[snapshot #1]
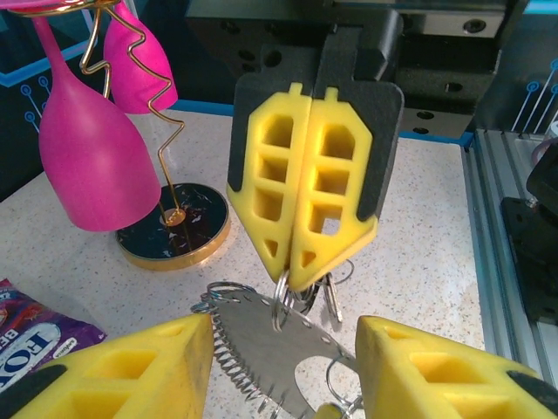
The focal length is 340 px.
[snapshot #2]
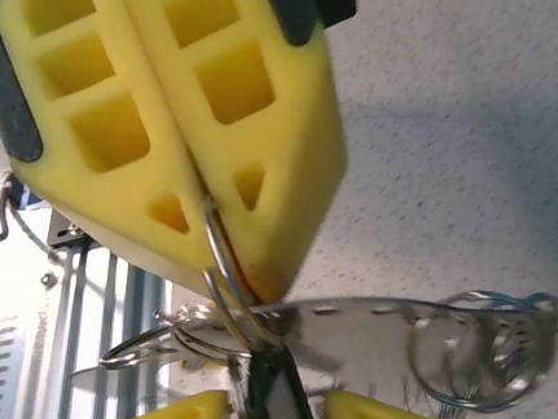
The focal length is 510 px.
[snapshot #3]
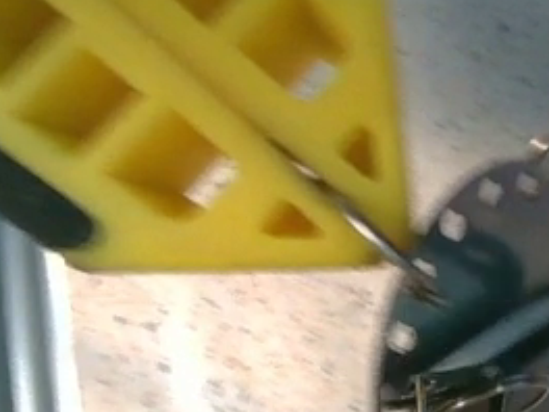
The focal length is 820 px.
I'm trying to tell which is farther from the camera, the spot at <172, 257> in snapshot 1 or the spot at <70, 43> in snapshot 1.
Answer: That would be the spot at <70, 43> in snapshot 1.
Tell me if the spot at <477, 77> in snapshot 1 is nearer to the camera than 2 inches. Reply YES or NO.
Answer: NO
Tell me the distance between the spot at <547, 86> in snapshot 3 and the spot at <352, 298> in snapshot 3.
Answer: My estimate is 4.2 inches.
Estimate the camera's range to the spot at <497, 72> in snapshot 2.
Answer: It's 15.6 inches away.
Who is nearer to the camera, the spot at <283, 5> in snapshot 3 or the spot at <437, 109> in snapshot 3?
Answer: That's the spot at <283, 5> in snapshot 3.
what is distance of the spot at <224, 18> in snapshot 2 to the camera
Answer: The camera is 3.1 inches from the spot at <224, 18> in snapshot 2.
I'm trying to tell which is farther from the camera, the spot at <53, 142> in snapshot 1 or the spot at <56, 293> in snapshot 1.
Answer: Looks like the spot at <56, 293> in snapshot 1.
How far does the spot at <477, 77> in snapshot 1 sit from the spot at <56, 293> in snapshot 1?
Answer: Roughly 18.5 inches in a straight line.
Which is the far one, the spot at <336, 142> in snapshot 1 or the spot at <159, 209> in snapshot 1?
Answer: That would be the spot at <159, 209> in snapshot 1.
